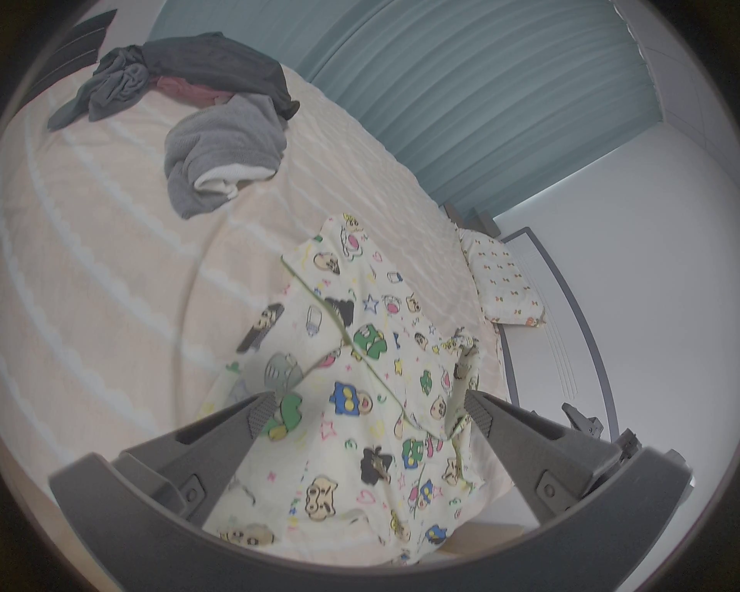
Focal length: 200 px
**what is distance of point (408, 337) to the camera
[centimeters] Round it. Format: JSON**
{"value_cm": 35}

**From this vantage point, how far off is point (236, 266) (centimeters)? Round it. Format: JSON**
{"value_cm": 19}

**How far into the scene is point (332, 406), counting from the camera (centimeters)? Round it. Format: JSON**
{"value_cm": 20}

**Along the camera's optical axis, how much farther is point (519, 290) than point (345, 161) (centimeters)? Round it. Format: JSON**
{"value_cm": 37}

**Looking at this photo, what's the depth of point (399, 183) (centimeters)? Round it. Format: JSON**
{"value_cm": 77}

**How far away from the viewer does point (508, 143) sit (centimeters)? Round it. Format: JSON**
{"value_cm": 100}

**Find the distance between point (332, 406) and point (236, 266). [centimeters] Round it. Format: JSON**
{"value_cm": 19}

